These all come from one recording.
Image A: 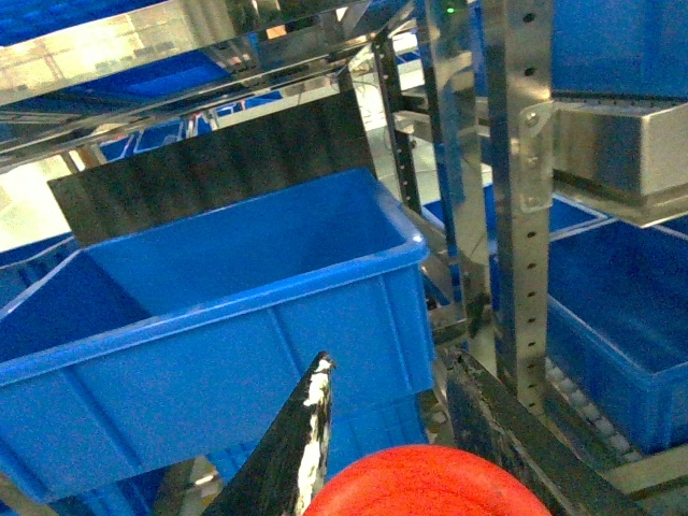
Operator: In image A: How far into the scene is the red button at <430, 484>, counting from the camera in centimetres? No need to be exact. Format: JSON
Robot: {"value_cm": 7}
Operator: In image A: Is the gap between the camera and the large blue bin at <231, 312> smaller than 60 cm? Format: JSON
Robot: {"value": true}
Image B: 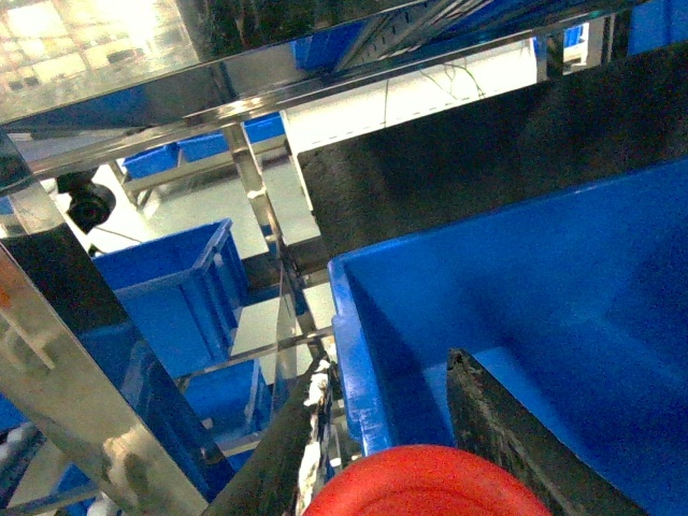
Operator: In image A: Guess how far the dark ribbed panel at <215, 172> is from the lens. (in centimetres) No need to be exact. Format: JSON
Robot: {"value_cm": 66}
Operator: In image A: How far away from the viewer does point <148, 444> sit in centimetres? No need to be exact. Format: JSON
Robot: {"value_cm": 42}
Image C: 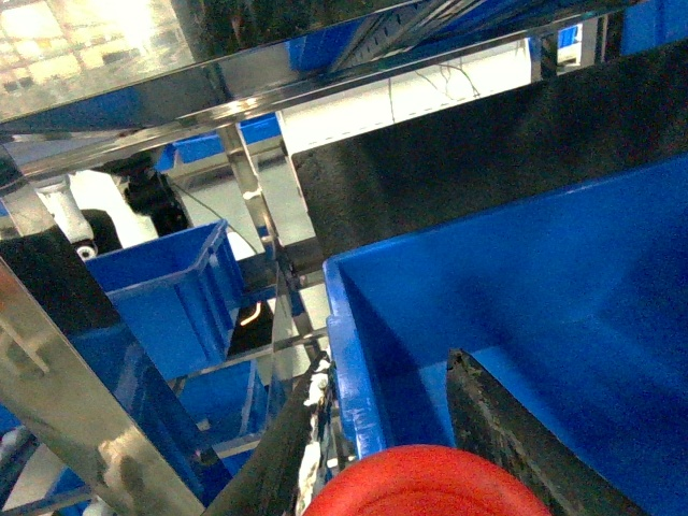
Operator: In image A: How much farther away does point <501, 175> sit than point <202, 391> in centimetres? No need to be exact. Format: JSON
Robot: {"value_cm": 11}
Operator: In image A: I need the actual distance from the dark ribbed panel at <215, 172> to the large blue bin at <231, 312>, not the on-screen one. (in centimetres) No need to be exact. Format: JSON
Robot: {"value_cm": 37}
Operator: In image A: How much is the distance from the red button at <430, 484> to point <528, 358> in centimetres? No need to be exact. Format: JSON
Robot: {"value_cm": 67}
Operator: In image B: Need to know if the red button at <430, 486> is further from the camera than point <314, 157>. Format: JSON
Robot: {"value": false}
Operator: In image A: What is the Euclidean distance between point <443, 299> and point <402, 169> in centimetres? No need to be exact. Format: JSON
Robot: {"value_cm": 60}
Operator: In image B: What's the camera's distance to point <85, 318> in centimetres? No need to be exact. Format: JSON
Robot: {"value_cm": 16}
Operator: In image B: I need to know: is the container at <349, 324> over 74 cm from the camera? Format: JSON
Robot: {"value": false}
